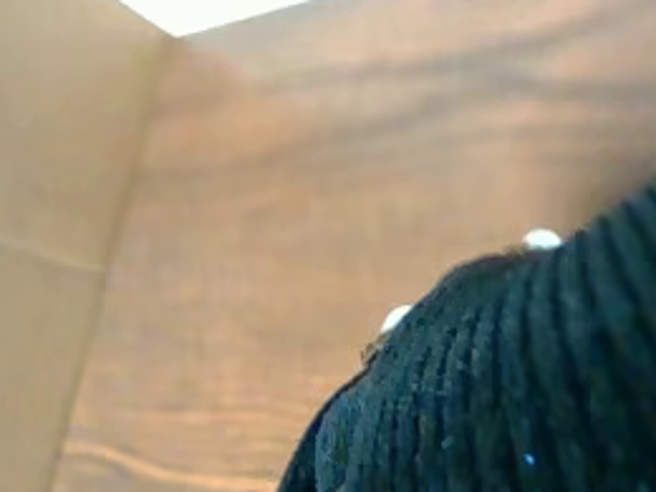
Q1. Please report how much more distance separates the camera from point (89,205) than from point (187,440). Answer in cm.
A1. About 11.0 centimetres

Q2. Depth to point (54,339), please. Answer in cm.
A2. About 62.1 centimetres

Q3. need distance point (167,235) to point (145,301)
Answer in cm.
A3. About 5.0 centimetres

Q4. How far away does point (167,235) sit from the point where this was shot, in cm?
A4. About 61.8 centimetres

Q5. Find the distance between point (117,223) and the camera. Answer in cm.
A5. About 66.2 centimetres

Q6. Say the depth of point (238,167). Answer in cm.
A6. About 59.2 centimetres

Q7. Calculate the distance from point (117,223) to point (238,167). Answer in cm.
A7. About 12.7 centimetres

